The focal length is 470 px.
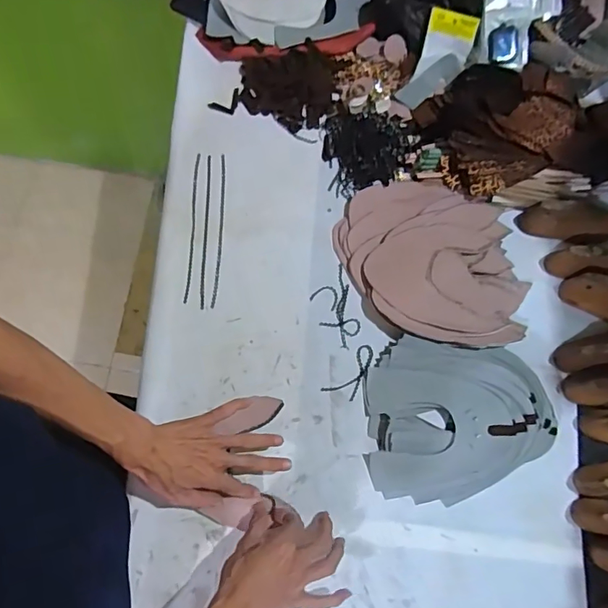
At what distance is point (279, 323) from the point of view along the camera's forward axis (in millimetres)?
662

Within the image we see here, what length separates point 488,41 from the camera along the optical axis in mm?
798

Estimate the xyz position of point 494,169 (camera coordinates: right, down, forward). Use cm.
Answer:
(25.1, -17.8, 71.2)

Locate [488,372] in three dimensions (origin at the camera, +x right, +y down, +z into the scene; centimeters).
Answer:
(22.0, 8.8, 61.3)

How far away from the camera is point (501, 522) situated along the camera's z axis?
2.006ft

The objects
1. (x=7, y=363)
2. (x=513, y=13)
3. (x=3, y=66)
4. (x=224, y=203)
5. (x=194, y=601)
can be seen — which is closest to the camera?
(x=7, y=363)

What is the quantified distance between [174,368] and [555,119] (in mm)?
619

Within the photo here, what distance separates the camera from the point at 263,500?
1.892 ft

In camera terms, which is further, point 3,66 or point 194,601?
point 3,66

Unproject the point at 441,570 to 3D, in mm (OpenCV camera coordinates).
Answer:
(166, 332, 587)

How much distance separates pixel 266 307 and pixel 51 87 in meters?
1.20

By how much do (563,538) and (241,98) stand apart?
0.76 m

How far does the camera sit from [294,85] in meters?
0.76

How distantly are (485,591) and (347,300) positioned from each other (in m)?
0.40

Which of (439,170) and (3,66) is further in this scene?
(3,66)

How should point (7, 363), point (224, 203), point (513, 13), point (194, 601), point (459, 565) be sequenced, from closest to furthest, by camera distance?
1. point (7, 363)
2. point (194, 601)
3. point (459, 565)
4. point (224, 203)
5. point (513, 13)

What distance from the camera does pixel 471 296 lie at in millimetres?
676

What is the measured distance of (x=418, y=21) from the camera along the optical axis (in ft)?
2.51

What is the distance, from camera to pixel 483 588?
586mm

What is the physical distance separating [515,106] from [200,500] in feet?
2.24

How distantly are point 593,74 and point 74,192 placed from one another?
143.4cm

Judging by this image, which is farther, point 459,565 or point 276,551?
point 459,565

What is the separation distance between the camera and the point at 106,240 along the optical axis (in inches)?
61.72
